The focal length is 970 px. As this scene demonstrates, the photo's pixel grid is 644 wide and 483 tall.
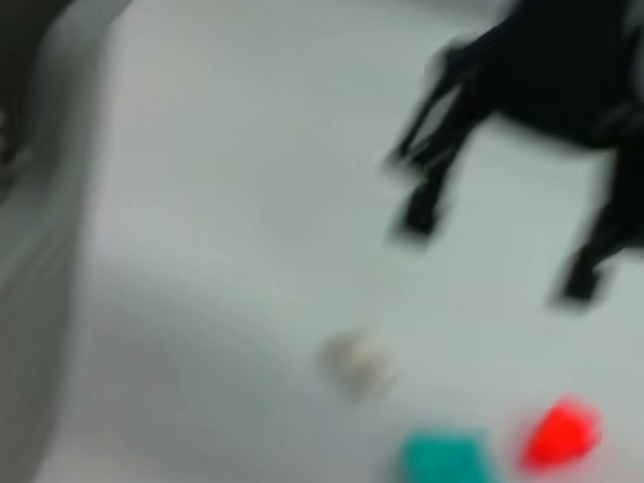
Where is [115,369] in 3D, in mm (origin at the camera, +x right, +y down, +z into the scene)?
(-82, 51, 391)

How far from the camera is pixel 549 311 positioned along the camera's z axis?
0.491m

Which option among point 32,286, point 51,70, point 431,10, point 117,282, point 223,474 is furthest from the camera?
point 431,10

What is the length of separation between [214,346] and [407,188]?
180mm

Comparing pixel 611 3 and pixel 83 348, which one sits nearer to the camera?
pixel 611 3

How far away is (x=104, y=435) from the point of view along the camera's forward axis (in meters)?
0.364

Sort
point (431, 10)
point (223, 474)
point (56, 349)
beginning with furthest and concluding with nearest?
point (431, 10) → point (223, 474) → point (56, 349)

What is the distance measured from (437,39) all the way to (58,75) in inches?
21.61

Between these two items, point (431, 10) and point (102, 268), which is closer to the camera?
point (102, 268)

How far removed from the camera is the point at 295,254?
47.7 centimetres

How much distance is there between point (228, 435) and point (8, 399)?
0.134 m

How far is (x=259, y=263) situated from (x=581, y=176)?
9.81 inches

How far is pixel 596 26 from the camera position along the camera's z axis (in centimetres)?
25.9

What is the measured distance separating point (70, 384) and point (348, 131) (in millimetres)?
262

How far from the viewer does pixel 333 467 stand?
0.378 meters

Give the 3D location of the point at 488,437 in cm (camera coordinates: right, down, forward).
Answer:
(7.1, 8.4, 41.2)

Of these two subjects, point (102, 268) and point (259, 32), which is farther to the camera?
point (259, 32)

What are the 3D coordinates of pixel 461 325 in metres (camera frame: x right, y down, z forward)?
(0.067, 0.041, 0.465)

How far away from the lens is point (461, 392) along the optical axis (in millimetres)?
429

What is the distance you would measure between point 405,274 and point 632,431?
131 mm

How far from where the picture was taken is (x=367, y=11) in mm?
726

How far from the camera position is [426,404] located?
41.8cm

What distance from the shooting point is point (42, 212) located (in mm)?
209
